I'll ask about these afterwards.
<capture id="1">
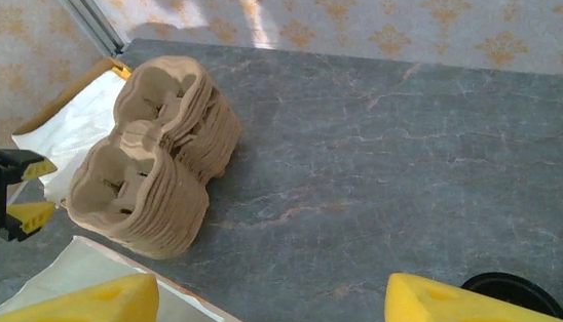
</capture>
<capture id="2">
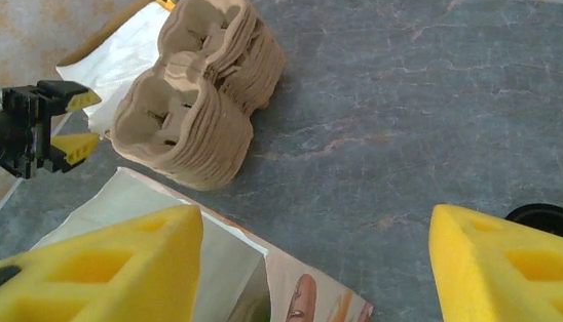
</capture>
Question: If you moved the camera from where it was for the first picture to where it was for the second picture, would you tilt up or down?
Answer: down

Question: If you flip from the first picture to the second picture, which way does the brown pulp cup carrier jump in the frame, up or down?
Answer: up

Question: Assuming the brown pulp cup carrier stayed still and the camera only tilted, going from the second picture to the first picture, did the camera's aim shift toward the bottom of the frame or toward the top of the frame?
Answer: toward the top of the frame

